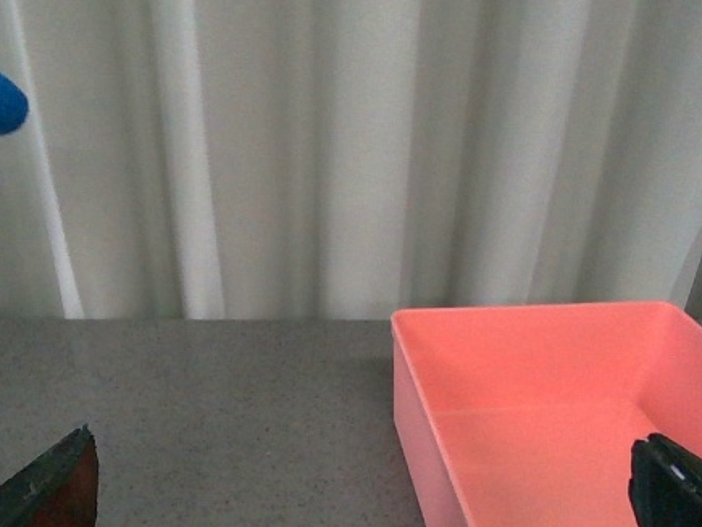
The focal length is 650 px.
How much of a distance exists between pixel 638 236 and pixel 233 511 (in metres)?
0.514

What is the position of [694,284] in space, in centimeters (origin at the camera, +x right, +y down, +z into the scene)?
(38.5, 2.5, 75.0)

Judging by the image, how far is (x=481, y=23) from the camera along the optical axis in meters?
0.630

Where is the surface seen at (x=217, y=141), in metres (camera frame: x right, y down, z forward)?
(-0.128, -0.116, 0.611)

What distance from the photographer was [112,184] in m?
0.652

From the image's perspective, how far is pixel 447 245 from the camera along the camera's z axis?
0.740 m

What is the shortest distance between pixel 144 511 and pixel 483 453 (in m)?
0.268

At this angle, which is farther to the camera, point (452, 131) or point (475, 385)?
point (452, 131)

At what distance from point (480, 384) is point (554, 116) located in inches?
10.18

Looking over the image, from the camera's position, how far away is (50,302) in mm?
720

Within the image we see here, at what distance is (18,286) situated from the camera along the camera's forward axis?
717mm

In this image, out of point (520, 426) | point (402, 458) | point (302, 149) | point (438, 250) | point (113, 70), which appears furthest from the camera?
point (438, 250)

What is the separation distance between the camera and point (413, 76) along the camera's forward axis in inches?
23.51

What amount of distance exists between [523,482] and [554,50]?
0.374 metres

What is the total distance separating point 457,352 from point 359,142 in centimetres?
22.7

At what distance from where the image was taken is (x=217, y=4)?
560 mm

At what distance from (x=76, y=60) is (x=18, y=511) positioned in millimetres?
591

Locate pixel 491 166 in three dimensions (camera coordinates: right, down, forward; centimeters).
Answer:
(14.2, -9.8, 67.6)

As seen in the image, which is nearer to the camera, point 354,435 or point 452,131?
point 354,435

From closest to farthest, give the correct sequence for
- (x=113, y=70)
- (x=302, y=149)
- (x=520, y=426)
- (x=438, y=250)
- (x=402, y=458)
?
1. (x=402, y=458)
2. (x=520, y=426)
3. (x=113, y=70)
4. (x=302, y=149)
5. (x=438, y=250)

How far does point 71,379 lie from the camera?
59.0 centimetres

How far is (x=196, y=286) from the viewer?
697mm

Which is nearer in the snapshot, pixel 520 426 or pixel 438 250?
pixel 520 426
